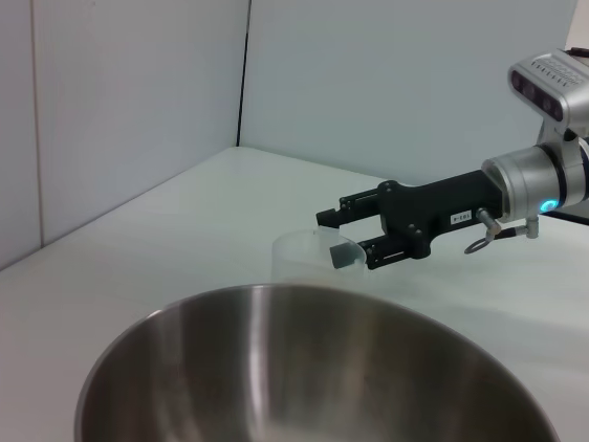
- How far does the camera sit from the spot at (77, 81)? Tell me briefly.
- Around 571 millimeters.
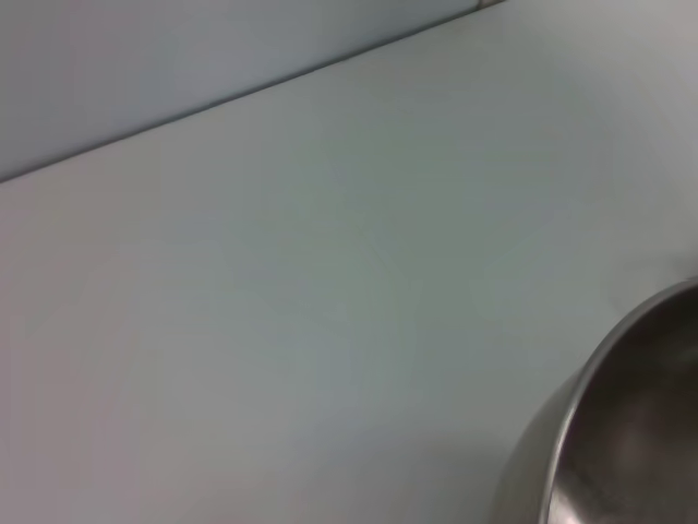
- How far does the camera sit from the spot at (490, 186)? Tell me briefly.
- Around 397 millimeters.
